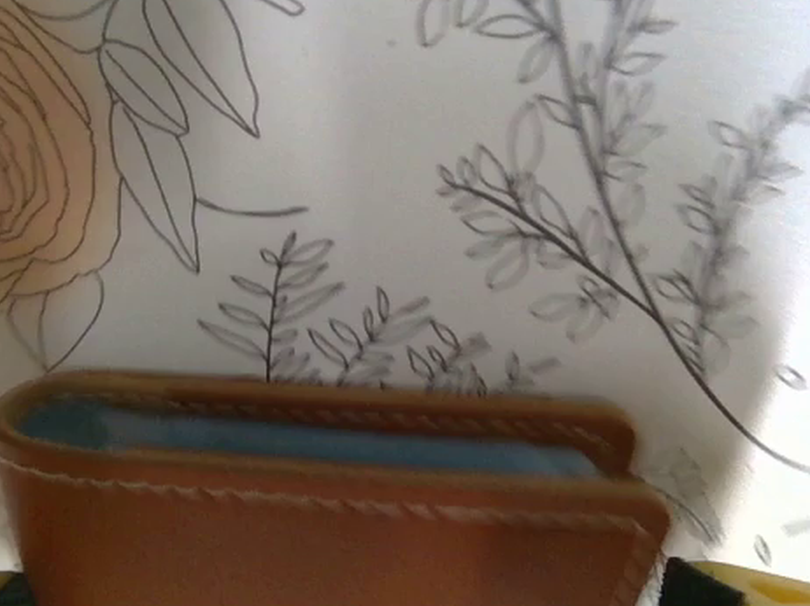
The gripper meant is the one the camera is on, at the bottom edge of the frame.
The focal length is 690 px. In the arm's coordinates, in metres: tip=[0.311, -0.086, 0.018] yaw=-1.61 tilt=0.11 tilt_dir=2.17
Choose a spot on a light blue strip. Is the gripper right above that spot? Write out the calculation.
Light blue strip: at (302, 438)
Spot straight below the gripper: (350, 598)
Error right in the image ≈ -0.006 m
Error up in the image ≈ 0.025 m
Image right, in the arm's axes = (cos(yaw), sin(yaw)) = (cos(-1.61), sin(-1.61)) = (-0.039, -0.999)
Image up, in the arm's axes = (-sin(yaw), cos(yaw)) = (0.999, -0.039)
Move = error right * image right + error up * image up = -0.006 * (-0.039, -0.999) + 0.025 * (0.999, -0.039) = (0.025, 0.005) m
New position = tip + move = (0.311, -0.086) + (0.025, 0.005) = (0.336, -0.081) m
Distance to move = sqrt(0.025^2 + 0.005^2) = 0.025 m
Lined up (within 0.02 m)? 0.025 >= 0.02, so no
